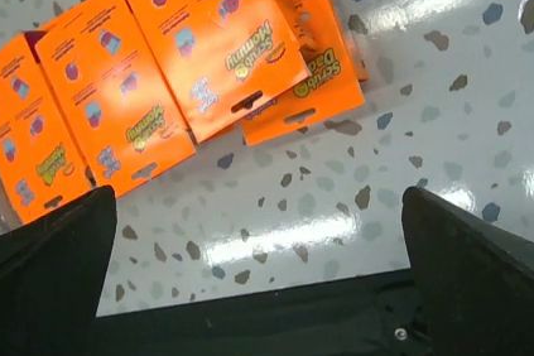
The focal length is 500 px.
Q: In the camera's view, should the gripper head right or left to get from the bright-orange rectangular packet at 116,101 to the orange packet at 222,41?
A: right
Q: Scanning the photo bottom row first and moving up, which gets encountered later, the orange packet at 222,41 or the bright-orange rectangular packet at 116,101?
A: the orange packet
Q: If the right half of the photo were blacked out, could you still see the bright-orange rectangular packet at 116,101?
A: yes
